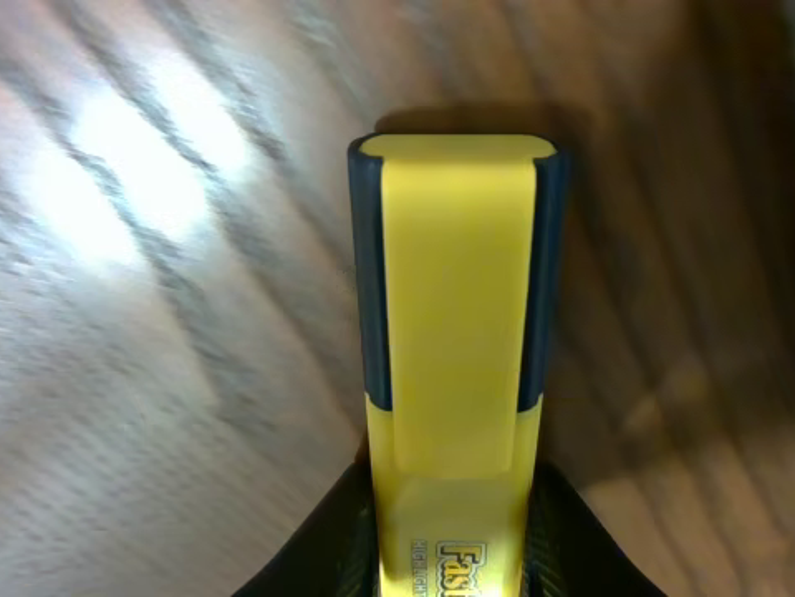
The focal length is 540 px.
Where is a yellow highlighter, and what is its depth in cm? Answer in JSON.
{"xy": [454, 193], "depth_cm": 5.8}
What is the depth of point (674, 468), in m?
0.096
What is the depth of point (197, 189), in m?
0.068
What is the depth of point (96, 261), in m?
0.073
